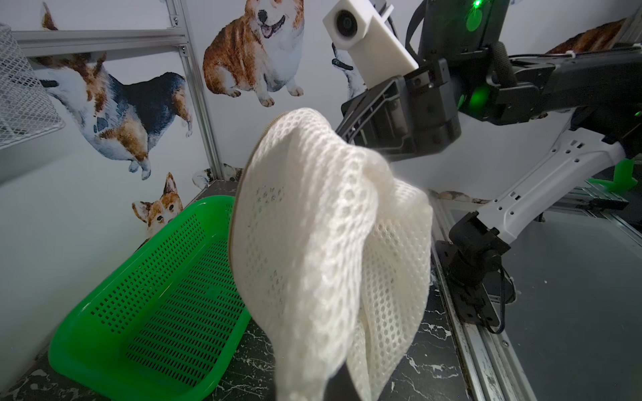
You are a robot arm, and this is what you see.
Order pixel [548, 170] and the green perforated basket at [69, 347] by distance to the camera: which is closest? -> The green perforated basket at [69, 347] is closest.
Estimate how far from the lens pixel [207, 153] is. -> Its depth is about 80.7 centimetres.
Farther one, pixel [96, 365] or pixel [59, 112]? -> Pixel [59, 112] sits farther back.
